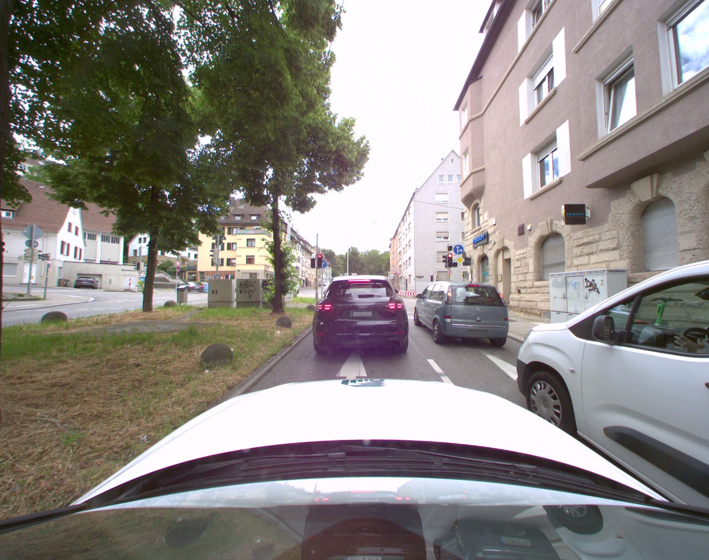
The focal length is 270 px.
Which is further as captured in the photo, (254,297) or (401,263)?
(401,263)

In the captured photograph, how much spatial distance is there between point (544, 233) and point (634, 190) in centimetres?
346

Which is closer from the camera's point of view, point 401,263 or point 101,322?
point 101,322

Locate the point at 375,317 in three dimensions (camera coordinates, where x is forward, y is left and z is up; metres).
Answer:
(5.01, -0.31, -0.72)

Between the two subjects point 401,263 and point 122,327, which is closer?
point 122,327

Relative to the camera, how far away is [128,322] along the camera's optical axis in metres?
8.36

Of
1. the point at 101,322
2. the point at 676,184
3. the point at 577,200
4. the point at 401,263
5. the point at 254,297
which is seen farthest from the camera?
the point at 401,263

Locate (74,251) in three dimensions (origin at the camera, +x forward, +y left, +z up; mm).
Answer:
(35733, 38381, 3554)

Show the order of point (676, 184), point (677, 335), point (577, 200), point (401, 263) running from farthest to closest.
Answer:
point (401, 263), point (577, 200), point (676, 184), point (677, 335)

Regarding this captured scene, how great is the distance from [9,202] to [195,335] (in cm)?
388

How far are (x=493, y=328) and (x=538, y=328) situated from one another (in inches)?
135

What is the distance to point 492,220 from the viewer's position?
14.1 m

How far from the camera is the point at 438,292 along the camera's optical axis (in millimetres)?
7032

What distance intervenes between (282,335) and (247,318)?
270 centimetres

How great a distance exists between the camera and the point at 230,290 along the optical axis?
41.3 feet

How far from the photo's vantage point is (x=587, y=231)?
8.06 meters

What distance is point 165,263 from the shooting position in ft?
189

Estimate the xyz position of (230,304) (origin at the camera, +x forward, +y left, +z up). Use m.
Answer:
(12.59, 6.09, -1.21)

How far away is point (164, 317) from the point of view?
904 cm

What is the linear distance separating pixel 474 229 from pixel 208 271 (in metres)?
49.5

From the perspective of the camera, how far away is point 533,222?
10729 millimetres

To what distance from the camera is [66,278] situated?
108ft

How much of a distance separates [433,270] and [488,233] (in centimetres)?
2164
